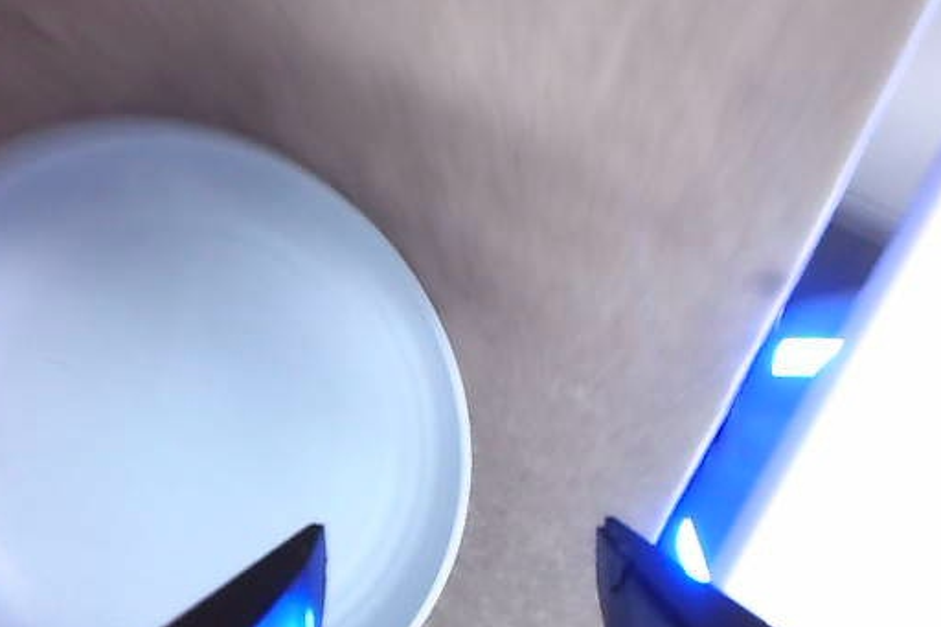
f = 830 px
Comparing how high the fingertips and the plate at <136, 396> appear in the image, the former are lower.
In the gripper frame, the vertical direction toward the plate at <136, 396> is down.
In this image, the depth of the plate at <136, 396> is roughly 28.9 cm.
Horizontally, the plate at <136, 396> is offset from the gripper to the left.
